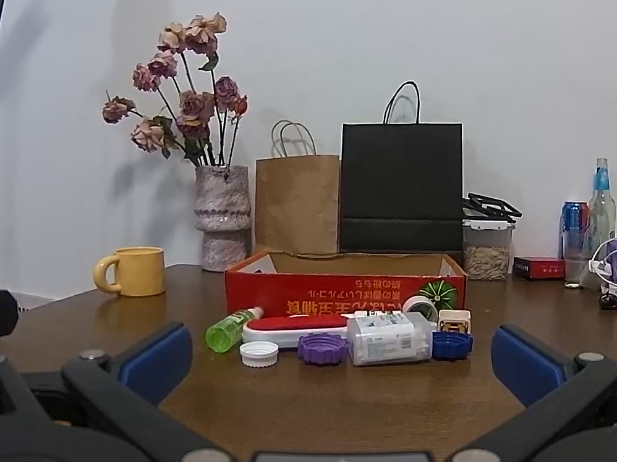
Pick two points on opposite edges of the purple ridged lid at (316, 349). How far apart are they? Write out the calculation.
Actual span ≈ 5.2 cm
Opposite edges: (297, 349), (347, 349)
Span in pixels = 347 - 297 = 50 px
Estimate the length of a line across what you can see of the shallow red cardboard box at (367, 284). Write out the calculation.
Actual span ≈ 32.4 cm
Opposite edges: (225, 284), (465, 284)
Span in pixels = 465 - 225 = 240 px
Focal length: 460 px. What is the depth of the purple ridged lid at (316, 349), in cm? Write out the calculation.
Depth = focal length * actual span / span in pixels = 460 * 5.2 / 50 = 47.8 cm
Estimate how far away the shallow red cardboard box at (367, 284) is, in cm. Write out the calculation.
Depth = focal length * actual span / span in pixels = 460 * 32.4 / 240 = 62.1 cm
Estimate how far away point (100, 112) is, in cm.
118.5
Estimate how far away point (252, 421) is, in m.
0.340
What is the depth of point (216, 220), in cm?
100.1
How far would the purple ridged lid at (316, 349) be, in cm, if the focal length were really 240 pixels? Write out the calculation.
Depth = focal length * actual span / span in pixels = 240 * 5.2 / 50 = 25.0 cm
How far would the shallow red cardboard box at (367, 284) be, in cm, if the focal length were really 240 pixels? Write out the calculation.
Depth = focal length * actual span / span in pixels = 240 * 32.4 / 240 = 32.4 cm
